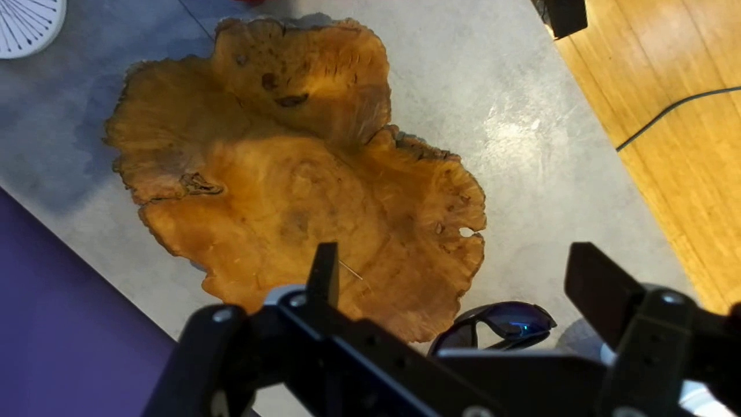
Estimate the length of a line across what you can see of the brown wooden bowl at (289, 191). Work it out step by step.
Physical span ≈ 19.7 cm
Edges: (194, 263), (395, 125)
Span in pixels = √((395 − 194)² + (263 − 125)²) = 244 px
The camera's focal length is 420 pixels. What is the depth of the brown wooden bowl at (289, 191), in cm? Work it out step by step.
Depth = focal length × physical span / span in pixels = 420 × 19.7 / 244 = 33.9 cm
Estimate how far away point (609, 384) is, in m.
0.076
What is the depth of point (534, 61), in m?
0.357
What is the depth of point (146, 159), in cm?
32.5
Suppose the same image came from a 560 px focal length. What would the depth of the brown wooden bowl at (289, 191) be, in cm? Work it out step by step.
Depth = focal length × physical span / span in pixels = 560 × 19.7 / 244 = 45.2 cm
